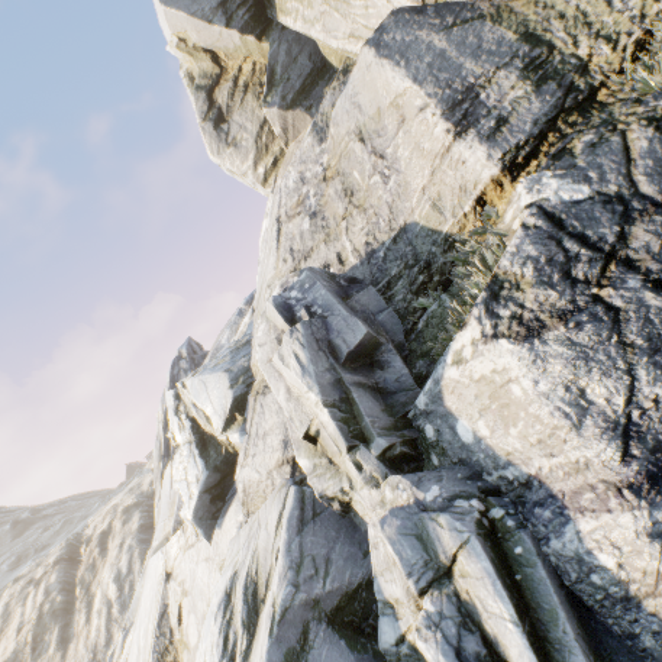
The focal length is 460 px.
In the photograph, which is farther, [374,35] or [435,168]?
[374,35]

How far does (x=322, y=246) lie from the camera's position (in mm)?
10258

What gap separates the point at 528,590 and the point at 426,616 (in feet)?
3.33

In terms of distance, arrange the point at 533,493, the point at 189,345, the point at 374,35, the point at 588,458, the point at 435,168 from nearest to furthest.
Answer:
the point at 588,458 → the point at 533,493 → the point at 435,168 → the point at 374,35 → the point at 189,345

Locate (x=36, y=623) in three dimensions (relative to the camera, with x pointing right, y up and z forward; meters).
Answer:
(-17.69, -17.57, 27.15)

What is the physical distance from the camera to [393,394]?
6855 mm

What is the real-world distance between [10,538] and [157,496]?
71950 millimetres

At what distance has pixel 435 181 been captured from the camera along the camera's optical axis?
733 cm

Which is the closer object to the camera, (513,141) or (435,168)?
(513,141)

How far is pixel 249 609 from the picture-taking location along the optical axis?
754cm

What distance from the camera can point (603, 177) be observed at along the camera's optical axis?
210 inches

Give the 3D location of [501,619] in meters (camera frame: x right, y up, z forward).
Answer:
(1.57, -2.67, 4.33)

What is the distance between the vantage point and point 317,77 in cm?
1345

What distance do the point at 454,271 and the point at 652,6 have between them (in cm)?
393

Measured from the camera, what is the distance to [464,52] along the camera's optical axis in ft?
25.0

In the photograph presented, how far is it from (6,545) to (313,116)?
83.6 metres

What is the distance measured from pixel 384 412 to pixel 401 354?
109 centimetres

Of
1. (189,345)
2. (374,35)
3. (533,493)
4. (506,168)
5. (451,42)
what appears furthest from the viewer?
(189,345)

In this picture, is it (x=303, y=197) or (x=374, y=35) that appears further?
(x=303, y=197)

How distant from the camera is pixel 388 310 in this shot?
25.3 feet

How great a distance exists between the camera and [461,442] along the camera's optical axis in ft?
19.1

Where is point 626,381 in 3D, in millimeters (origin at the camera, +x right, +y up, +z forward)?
(2693, -464, 4332)

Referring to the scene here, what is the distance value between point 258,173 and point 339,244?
8686 mm
